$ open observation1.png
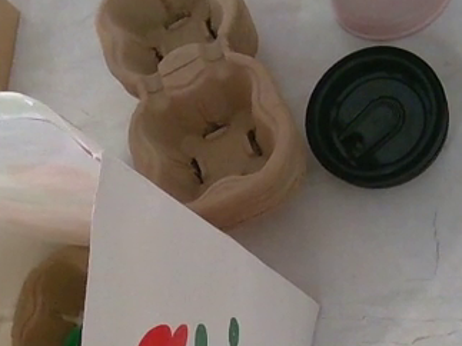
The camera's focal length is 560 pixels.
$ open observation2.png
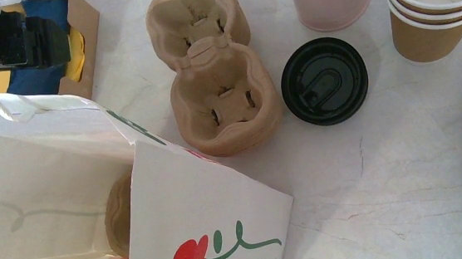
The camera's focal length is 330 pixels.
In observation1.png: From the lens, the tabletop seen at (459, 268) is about 0.360 m away.
